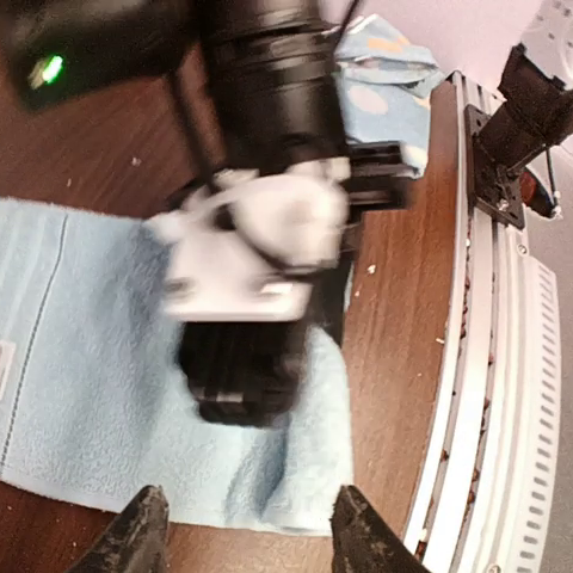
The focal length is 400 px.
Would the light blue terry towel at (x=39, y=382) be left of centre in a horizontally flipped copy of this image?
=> no
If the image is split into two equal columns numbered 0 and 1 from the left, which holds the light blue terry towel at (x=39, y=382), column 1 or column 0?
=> column 0
